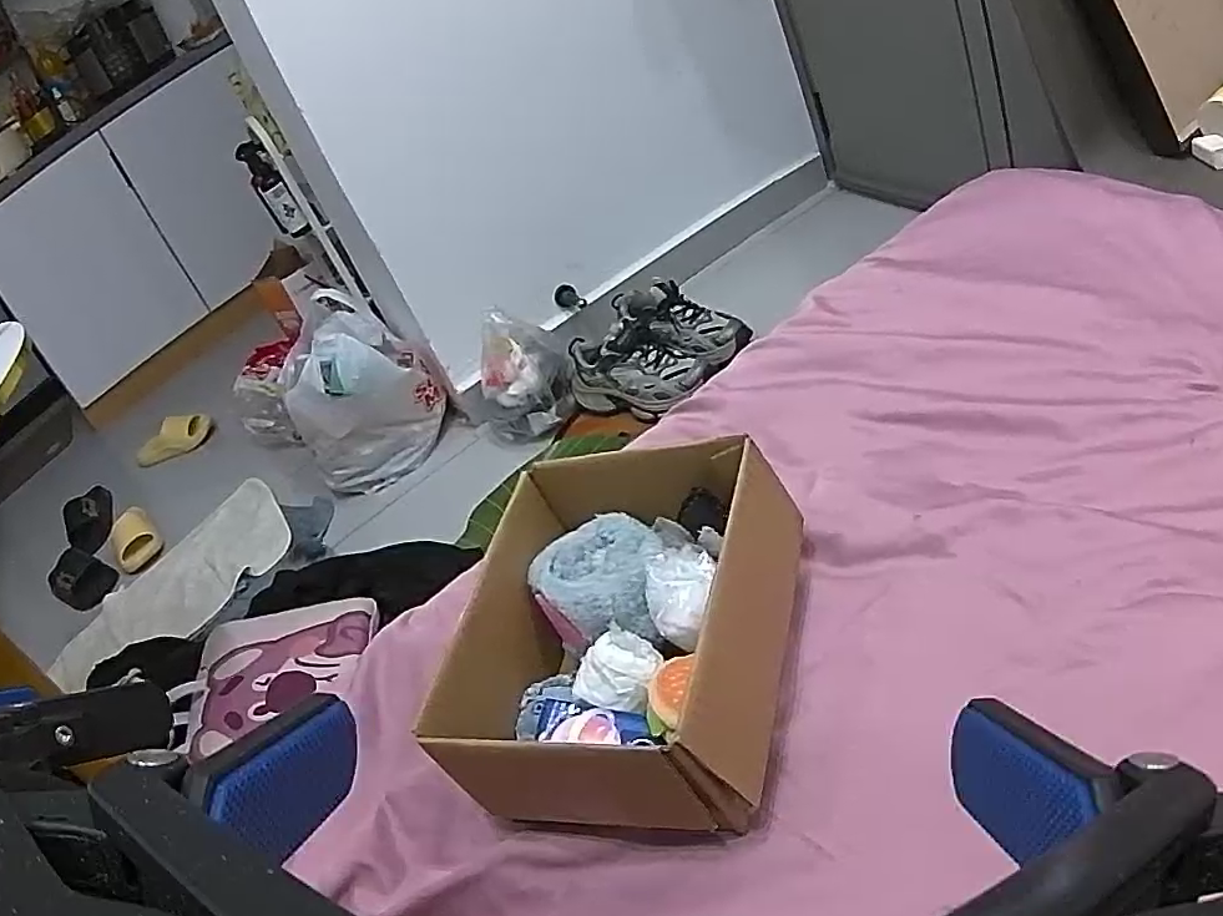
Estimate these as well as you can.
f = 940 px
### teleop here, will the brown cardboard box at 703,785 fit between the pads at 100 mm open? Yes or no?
No

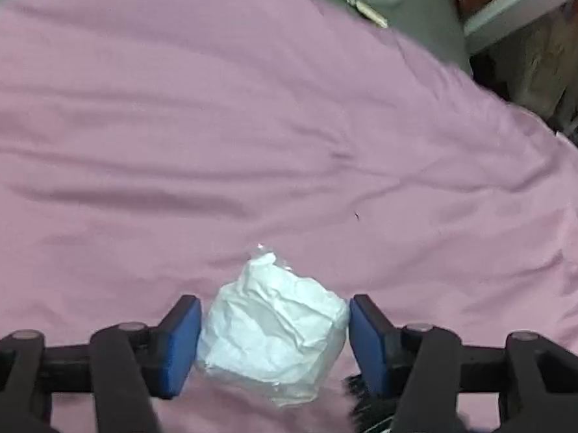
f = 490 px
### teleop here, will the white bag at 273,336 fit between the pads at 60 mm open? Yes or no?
Yes

